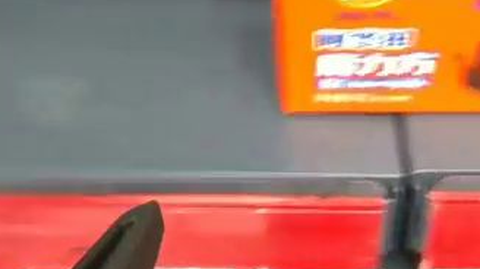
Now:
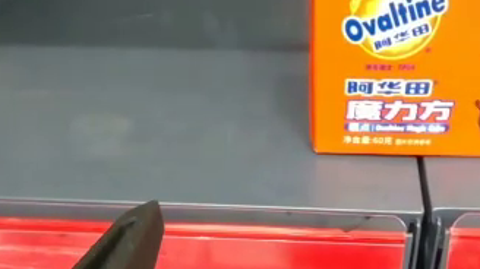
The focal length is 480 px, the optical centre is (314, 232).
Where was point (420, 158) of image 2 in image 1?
[399, 116]
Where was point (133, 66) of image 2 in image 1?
[83, 19]
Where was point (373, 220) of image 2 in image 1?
[352, 186]
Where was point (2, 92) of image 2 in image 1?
out of view
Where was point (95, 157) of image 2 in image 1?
[45, 123]
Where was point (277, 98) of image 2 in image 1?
[243, 52]
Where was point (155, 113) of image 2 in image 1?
[110, 72]
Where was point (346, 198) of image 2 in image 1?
[320, 162]
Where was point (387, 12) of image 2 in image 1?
out of view
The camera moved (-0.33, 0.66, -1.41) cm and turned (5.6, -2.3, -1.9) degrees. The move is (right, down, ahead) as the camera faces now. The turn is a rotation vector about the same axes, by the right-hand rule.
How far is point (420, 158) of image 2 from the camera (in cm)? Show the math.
In image 1: (399, 116)
Lens distortion: small
Corrected for the turn = (399, 116) rotated by (-5.6, 2.3, 1.9) degrees = (420, 167)
Shift in y = 167 - 158 = 9 px, too small to triangulate
Depth by eye ≈ 25.4 cm
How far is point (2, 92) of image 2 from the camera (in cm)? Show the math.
In image 1: out of view, so can't triangulate
Depth by eye ≈ 28.9 cm
